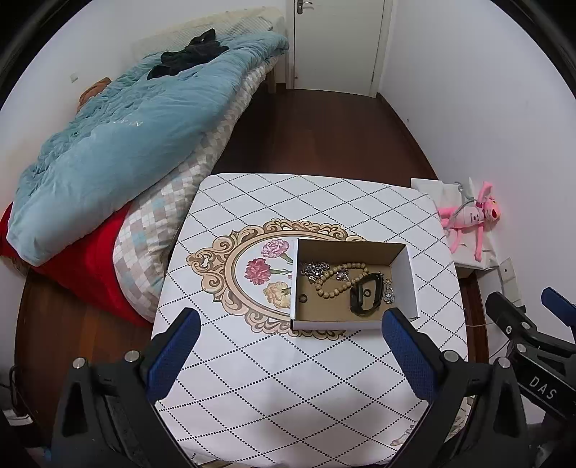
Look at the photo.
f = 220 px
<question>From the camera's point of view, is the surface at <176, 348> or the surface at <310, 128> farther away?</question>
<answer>The surface at <310, 128>.</answer>
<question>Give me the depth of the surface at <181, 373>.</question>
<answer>27.0 cm.</answer>
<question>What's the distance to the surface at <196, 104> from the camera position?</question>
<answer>46.6 cm.</answer>
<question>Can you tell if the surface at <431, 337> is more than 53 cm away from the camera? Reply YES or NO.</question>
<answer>NO.</answer>
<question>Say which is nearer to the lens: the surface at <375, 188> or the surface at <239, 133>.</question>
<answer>The surface at <375, 188>.</answer>
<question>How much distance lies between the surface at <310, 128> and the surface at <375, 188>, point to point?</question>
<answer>114.5 cm.</answer>
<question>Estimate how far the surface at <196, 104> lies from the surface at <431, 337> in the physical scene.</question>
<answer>74.4 cm.</answer>
